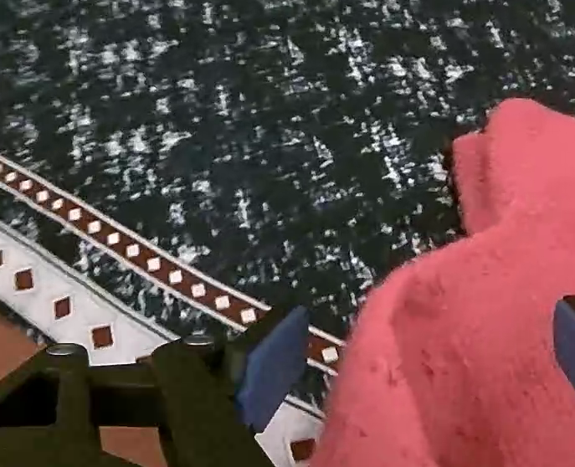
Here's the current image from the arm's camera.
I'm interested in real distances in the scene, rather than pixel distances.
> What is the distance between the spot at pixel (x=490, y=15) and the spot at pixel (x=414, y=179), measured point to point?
About 0.094 m
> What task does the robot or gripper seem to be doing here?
Probably handling or folding a cloth
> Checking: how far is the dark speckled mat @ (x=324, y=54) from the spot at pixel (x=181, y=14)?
About 0.076 m
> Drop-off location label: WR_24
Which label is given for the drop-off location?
The drop-off location label is WR_24.
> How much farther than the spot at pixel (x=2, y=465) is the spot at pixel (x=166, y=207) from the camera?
About 0.173 m
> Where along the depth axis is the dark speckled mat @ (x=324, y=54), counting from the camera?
About 0.263 m
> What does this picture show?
It shows a close view of a pinkish-red fabric on a dark, white-flecked surface with a patterned border, with parts of a gripper in view.
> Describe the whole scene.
A soft pinkish-red cloth lies bunched up on the right, on top of a dark surface speckled with white. Patterned bands with small diamonds and squares run diagonally across the lower left. Parts of a black gripper with blue pads show at the bottom and right edge.
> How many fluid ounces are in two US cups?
16 fluid ounces
